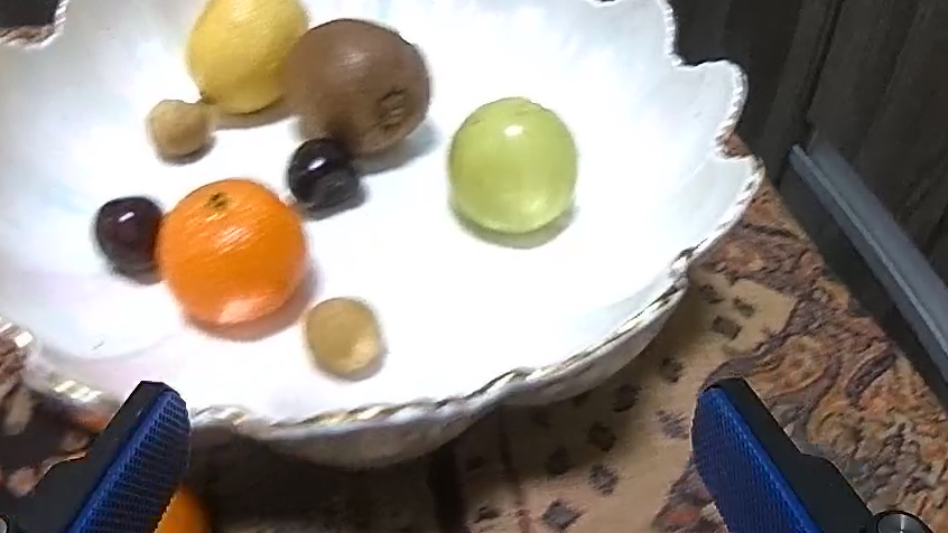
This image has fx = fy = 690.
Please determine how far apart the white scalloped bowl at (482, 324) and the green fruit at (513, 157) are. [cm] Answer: 5.6 cm
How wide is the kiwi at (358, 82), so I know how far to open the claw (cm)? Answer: 5.8 cm
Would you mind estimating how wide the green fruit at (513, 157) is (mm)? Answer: 44 mm
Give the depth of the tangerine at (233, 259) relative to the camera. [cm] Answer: 19.5 cm
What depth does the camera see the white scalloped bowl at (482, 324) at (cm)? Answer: 21.9 cm
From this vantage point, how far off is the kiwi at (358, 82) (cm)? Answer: 25.4 cm
